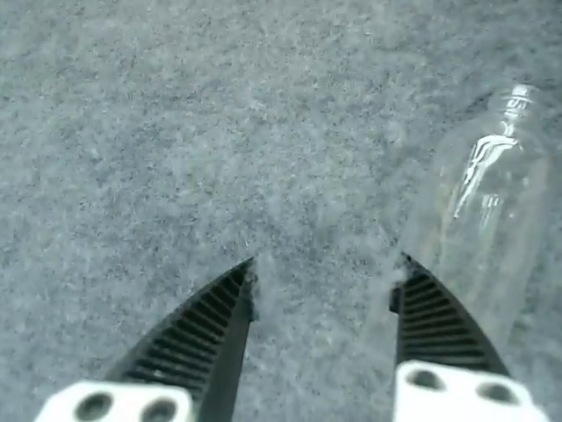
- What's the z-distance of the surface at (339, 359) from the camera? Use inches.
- Roughly 6.0 inches
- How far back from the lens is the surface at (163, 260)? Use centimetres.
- Roughly 18.1 centimetres
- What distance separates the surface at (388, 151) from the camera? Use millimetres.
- Roughly 174 millimetres
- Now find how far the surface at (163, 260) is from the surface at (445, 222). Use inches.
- Roughly 4.8 inches
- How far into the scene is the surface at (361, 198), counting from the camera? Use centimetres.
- Roughly 17.0 centimetres
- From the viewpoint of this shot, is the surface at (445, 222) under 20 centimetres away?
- Yes
